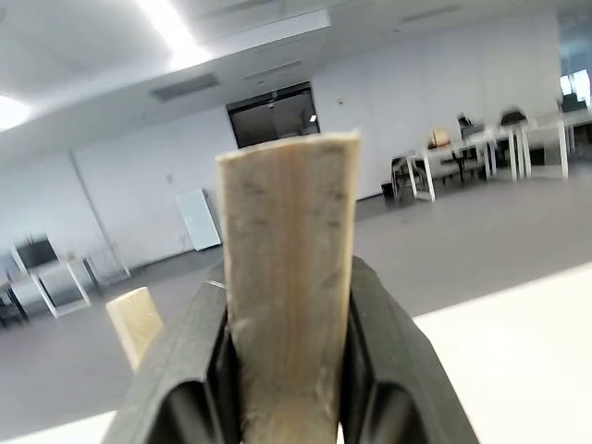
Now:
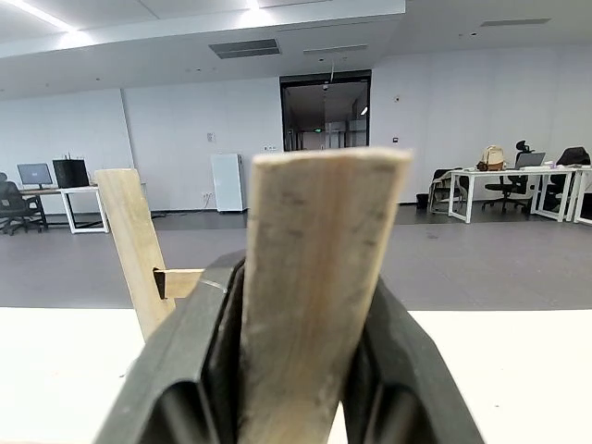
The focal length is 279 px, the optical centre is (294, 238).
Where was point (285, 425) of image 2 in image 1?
moved
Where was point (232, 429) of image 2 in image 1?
on the gripper
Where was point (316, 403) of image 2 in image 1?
on the gripper
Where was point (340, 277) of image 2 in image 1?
moved
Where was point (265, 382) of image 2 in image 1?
moved
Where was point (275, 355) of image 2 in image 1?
moved
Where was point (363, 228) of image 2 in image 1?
moved
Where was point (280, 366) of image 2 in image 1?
moved
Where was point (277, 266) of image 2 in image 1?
moved
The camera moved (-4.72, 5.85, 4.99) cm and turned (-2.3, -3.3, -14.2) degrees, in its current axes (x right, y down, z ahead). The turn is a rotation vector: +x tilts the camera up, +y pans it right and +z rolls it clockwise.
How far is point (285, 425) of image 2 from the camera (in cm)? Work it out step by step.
Match in image 1: it moved, so can't triangulate
Depth ≈ 6.9 cm
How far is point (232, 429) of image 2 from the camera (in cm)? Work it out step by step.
Match in image 1: it moves with the camera, so can't triangulate
Depth ≈ 6.6 cm
